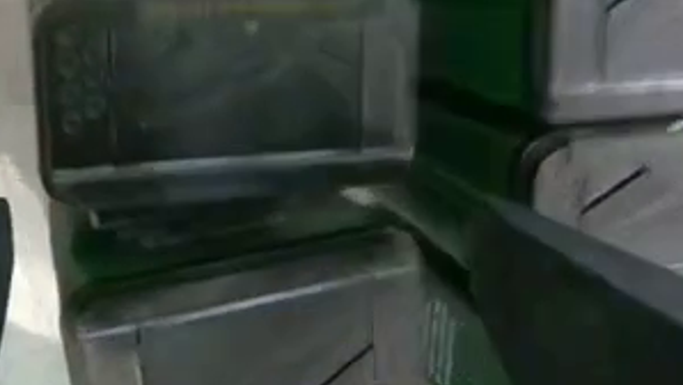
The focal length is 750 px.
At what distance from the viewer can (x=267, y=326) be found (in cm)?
12.0

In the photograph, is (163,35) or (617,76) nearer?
(163,35)

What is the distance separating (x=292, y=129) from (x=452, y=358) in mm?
70

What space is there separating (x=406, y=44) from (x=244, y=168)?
0.031 meters

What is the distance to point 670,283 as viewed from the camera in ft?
0.289

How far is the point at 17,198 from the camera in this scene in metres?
0.177

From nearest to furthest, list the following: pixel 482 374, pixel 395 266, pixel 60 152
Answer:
pixel 60 152 < pixel 395 266 < pixel 482 374

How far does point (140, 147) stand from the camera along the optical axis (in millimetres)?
104

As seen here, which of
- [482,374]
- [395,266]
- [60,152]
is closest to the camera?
[60,152]

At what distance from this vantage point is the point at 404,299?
0.419 ft

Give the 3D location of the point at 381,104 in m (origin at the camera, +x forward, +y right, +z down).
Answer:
(0.115, 0.006, -0.013)

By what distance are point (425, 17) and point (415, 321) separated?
0.060m

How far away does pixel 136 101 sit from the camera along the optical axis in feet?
0.335

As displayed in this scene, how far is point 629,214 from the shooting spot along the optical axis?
139mm

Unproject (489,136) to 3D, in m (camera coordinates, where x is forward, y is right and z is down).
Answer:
(0.140, 0.025, -0.010)

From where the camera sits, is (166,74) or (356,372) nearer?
(166,74)

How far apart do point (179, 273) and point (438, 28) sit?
2.78 inches

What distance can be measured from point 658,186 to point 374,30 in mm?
59

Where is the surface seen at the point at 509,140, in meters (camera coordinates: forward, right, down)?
(0.135, 0.028, -0.009)

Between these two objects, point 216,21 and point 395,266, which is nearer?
point 216,21

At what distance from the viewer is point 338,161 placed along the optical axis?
115 millimetres

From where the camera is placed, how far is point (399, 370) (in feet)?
0.432
